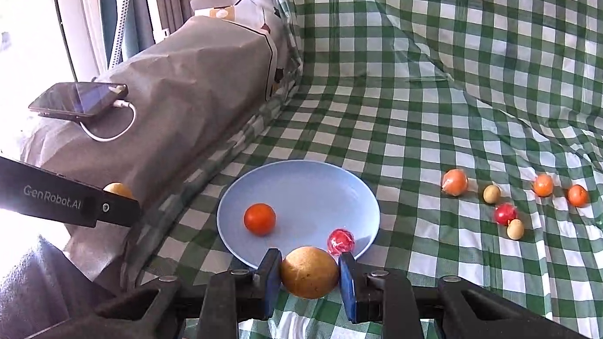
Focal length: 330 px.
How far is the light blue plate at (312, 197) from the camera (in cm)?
40.9
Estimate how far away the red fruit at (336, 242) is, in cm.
36.5
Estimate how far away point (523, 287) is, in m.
0.318
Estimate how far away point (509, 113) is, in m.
0.577
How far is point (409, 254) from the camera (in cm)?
37.3
